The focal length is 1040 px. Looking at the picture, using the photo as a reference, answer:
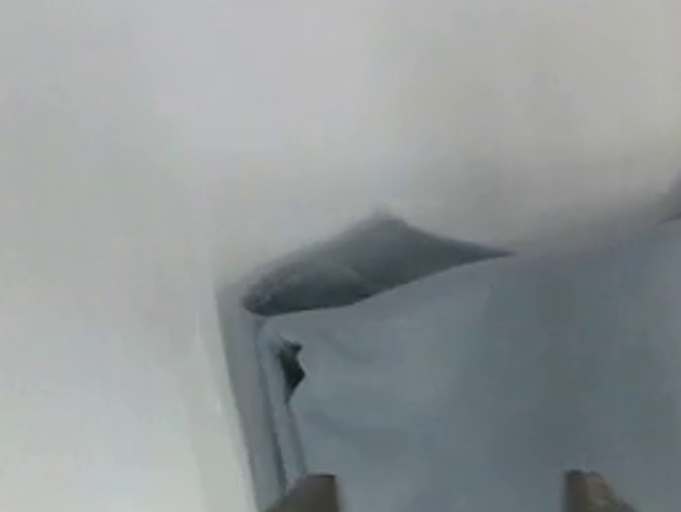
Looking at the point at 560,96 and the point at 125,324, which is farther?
the point at 560,96

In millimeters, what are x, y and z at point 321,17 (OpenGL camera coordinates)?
(-5, 73, -335)

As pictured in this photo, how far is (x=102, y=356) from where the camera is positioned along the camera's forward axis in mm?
298

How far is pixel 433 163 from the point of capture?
1.125 ft

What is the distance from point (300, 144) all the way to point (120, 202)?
5.8cm

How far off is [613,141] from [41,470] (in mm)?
221

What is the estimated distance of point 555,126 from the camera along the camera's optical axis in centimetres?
36.2

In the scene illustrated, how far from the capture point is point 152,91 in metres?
0.31

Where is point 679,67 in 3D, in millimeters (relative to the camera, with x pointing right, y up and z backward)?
(127, 70, -385)

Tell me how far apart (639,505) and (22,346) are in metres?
0.20

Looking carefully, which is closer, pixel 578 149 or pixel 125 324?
pixel 125 324

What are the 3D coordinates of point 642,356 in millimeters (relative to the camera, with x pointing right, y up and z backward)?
(100, -33, -333)

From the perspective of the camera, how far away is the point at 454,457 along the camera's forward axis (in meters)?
0.30

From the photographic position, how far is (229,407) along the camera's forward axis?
12.15 inches

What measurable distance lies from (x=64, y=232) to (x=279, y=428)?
0.263 feet

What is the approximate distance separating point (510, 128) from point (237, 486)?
0.493ft

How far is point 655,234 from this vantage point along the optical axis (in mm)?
341

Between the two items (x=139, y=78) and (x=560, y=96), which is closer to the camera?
(x=139, y=78)

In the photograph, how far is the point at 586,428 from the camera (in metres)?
0.32

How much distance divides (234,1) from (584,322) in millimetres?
145

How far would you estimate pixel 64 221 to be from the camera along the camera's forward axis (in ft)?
0.98
